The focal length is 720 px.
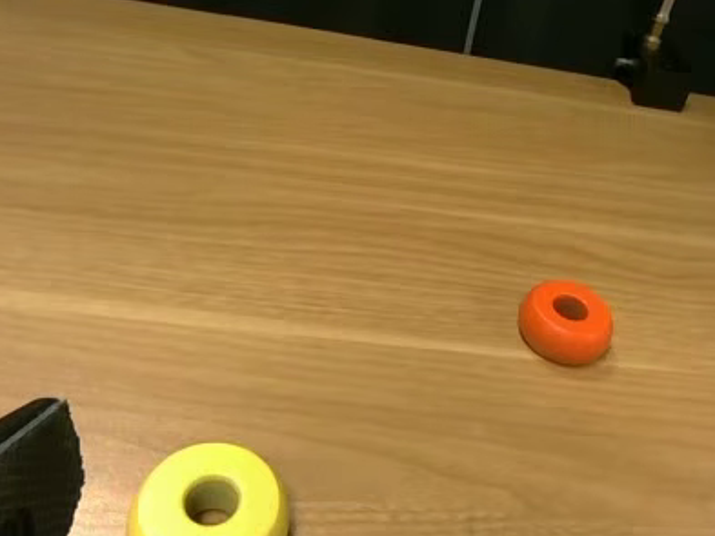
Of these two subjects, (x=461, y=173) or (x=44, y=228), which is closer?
(x=44, y=228)

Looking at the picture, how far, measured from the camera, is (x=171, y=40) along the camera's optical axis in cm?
52.8

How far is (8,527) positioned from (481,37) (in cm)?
66.9

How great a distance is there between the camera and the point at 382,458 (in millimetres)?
274

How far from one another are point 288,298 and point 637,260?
0.202 meters

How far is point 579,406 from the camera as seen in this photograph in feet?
1.008

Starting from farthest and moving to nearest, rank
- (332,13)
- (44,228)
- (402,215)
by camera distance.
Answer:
(332,13), (402,215), (44,228)

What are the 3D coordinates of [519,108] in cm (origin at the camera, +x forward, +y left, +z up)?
(53.0, -12.4, 12.3)

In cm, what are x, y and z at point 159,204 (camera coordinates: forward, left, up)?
(37.3, 10.2, 3.3)

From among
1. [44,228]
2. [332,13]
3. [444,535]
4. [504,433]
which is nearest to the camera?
[444,535]

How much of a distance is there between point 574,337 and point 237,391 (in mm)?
146

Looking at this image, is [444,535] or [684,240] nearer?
[444,535]

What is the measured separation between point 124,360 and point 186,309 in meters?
0.037

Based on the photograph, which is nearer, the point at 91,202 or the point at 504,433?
the point at 504,433

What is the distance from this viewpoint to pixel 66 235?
1.133ft

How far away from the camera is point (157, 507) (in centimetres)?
22.5

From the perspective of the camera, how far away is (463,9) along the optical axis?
656 mm

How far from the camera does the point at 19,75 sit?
17.89 inches

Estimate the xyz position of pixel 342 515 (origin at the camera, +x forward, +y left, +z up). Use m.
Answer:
(0.255, 0.005, -0.085)

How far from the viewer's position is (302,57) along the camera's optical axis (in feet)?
1.775

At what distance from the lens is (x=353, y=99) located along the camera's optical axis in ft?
1.636

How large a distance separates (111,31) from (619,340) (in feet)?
1.360

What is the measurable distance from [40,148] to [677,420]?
35.1 centimetres
